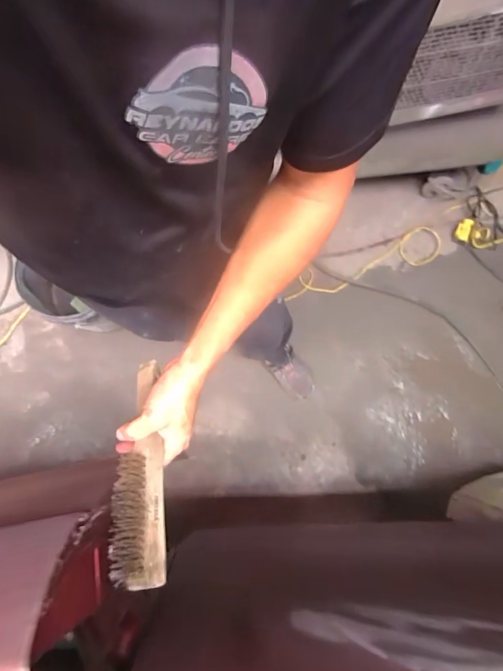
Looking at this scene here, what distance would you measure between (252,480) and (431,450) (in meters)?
0.588

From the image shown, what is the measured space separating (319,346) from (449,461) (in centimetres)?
55.0

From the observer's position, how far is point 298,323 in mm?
1380

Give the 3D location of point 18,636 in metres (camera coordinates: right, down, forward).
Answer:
(-0.131, 0.170, 0.219)

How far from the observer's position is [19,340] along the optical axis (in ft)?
4.515

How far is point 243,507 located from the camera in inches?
50.22

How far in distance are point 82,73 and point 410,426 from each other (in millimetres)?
1324

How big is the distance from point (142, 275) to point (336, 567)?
3.671 feet

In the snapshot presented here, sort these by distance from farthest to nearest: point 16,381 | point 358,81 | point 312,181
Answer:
1. point 16,381
2. point 312,181
3. point 358,81

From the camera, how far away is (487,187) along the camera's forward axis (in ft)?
4.674

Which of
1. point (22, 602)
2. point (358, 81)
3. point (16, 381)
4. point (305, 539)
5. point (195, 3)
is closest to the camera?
point (195, 3)

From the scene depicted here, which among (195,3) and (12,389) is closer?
(195,3)

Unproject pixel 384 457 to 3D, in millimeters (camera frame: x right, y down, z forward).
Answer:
(440, 403, 1282)

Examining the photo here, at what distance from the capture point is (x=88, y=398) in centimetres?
133.8

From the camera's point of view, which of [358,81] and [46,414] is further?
[46,414]

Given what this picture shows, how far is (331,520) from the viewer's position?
1.240 m

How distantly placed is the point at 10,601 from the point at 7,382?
4.273 feet

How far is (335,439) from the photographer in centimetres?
127.5

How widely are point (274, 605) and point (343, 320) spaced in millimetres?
903

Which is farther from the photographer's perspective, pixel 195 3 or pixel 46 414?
pixel 46 414

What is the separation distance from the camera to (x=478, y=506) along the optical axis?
0.989 m

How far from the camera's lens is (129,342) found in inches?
53.48

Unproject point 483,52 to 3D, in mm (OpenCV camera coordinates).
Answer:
(503, -614, 844)
